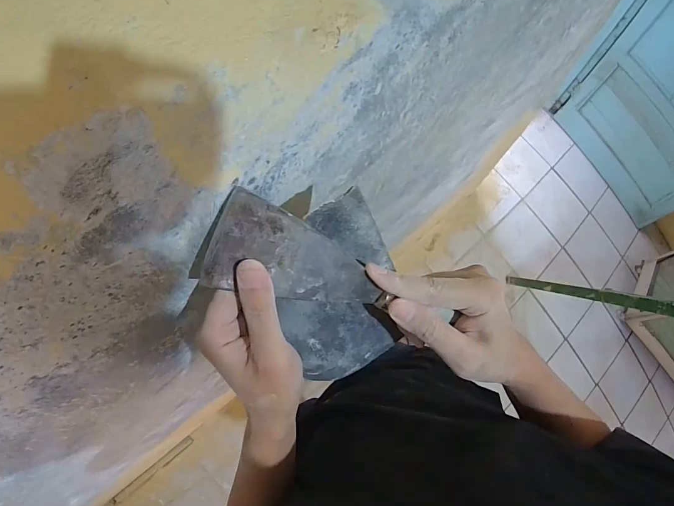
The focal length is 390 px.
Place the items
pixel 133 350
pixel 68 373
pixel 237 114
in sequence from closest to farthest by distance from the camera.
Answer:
pixel 237 114 → pixel 68 373 → pixel 133 350

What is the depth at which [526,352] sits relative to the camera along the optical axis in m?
0.280

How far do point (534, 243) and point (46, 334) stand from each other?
1771 millimetres

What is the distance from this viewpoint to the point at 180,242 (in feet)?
0.694

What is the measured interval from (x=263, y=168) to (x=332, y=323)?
127 mm

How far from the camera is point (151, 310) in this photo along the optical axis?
0.251 meters

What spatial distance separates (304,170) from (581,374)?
1771 millimetres

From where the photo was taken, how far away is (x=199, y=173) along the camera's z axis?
0.580 ft

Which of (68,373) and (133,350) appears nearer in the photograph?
(68,373)

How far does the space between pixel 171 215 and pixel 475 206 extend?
1602 millimetres

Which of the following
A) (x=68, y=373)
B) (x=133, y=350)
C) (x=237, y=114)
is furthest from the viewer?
(x=133, y=350)

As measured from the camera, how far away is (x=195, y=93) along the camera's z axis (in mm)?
132

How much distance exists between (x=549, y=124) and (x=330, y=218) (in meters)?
2.074

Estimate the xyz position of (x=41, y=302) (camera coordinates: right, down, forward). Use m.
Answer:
(-0.139, 0.019, 0.142)

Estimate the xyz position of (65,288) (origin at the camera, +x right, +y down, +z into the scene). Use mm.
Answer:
(-131, 14, 152)

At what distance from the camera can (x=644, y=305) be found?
29.71 inches

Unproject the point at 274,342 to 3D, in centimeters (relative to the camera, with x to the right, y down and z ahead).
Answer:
(-4.0, 5.8, 24.2)

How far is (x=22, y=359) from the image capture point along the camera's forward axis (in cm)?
15.4

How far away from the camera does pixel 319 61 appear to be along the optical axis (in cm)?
17.3

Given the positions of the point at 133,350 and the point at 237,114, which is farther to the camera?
the point at 133,350

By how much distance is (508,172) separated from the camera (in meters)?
1.673

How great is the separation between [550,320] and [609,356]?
413mm
